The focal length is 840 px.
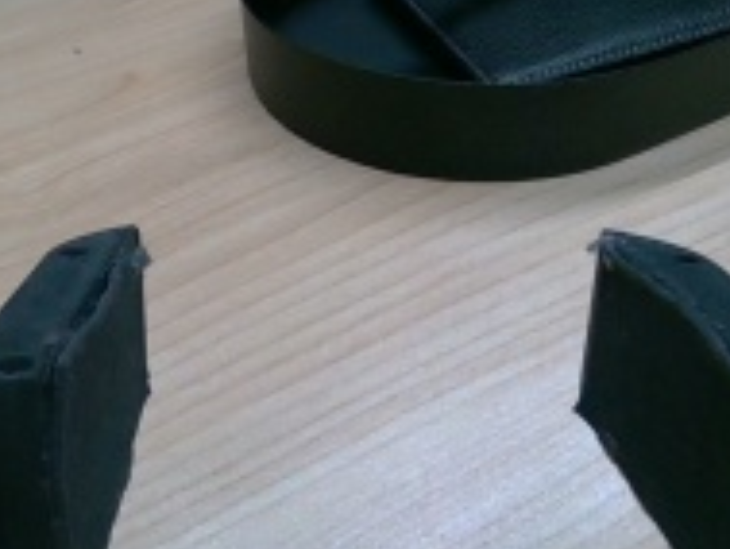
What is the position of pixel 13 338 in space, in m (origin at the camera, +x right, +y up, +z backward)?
(-0.032, -0.006, -0.074)

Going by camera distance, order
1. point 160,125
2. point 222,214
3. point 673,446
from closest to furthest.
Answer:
1. point 673,446
2. point 222,214
3. point 160,125

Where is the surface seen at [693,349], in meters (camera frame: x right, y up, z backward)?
(0.031, -0.007, -0.082)

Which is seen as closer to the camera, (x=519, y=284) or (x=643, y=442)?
(x=643, y=442)

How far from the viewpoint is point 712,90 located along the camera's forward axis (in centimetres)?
24.2

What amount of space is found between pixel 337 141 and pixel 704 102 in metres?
0.104

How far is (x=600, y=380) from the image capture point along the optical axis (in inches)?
3.94

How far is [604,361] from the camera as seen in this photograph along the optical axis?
99 mm

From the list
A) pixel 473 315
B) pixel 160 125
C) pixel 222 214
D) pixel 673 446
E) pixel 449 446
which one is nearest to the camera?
pixel 673 446

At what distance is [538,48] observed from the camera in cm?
25.7

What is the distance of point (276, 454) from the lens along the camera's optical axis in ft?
0.552

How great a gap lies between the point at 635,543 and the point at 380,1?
0.214 meters

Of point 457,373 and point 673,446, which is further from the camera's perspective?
point 457,373

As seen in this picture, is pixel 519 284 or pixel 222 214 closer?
pixel 519 284

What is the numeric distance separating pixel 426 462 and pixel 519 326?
43mm

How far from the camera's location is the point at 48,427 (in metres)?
0.069

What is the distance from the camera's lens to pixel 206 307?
0.198m

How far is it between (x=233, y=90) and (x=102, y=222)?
0.073m

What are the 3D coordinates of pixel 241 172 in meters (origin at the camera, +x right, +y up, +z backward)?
(-0.036, 0.029, -0.238)

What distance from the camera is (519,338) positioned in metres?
0.191

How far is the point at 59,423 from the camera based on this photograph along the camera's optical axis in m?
0.070

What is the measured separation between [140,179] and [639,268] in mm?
174

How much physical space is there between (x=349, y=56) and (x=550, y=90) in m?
0.087
